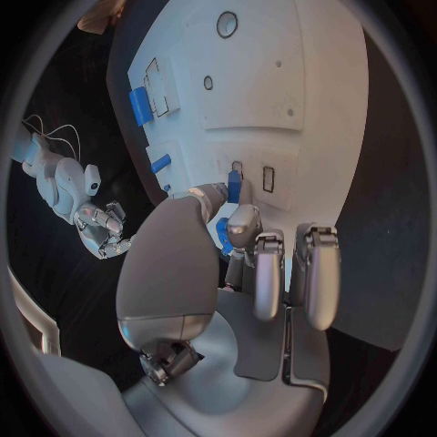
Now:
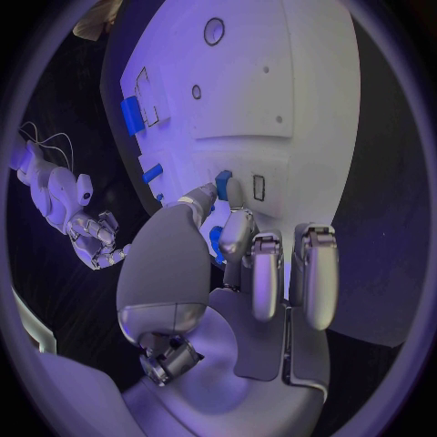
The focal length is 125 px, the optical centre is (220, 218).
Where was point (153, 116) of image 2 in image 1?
[162, 106]
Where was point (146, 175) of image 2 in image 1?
[153, 166]
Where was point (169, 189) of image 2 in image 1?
[177, 180]
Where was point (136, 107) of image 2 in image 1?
[144, 98]
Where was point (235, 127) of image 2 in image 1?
[246, 119]
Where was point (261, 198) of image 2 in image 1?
[270, 190]
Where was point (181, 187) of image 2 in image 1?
[189, 177]
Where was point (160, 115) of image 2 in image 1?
[170, 105]
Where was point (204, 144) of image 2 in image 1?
[214, 135]
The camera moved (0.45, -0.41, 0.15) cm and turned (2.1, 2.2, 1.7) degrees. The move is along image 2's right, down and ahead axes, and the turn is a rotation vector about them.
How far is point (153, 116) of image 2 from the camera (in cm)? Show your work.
Same point in image 1: (162, 106)
Lens distortion: too large to triangulate
Depth by eye ≈ 14.2 cm
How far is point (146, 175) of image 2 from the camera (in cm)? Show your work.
Same point in image 1: (153, 166)
Lens distortion: too large to triangulate
Depth by eye ≈ 19.8 cm
